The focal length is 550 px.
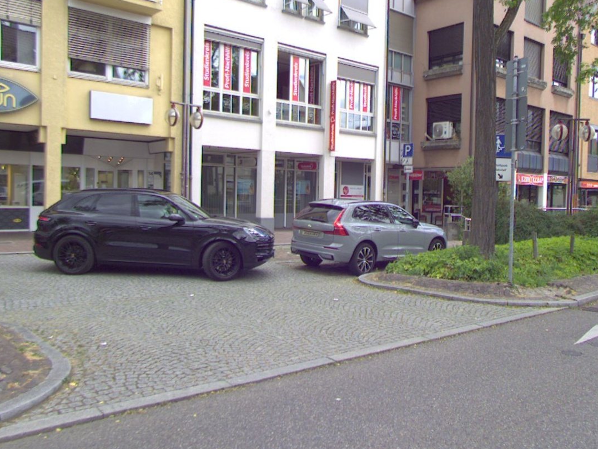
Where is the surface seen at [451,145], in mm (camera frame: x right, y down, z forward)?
(7312, -3648, 26066)

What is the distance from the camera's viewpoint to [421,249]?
1167 cm

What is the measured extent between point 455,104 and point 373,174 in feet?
18.3

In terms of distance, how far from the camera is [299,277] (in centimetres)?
1173

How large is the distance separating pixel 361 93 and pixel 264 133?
573 centimetres

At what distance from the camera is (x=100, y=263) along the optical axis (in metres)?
11.1

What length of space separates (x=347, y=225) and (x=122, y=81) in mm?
9510

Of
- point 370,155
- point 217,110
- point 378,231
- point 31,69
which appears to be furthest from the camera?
point 370,155

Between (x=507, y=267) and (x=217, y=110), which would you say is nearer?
(x=507, y=267)

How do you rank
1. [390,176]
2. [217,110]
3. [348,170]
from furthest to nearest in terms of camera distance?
1. [390,176]
2. [348,170]
3. [217,110]

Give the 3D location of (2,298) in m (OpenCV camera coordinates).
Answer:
(-4.51, 1.08, 8.61)

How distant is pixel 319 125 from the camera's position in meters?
22.6

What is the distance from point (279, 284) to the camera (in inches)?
430

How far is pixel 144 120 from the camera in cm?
1773

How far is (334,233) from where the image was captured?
478 inches

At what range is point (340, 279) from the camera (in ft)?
37.0

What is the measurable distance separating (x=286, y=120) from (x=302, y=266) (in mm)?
9737

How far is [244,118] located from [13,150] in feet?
24.9

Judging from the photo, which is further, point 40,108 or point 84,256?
point 40,108

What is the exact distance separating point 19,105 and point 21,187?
3875mm

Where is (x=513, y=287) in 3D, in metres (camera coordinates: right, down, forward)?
(3.59, 1.00, 9.11)

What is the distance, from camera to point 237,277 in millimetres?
11380
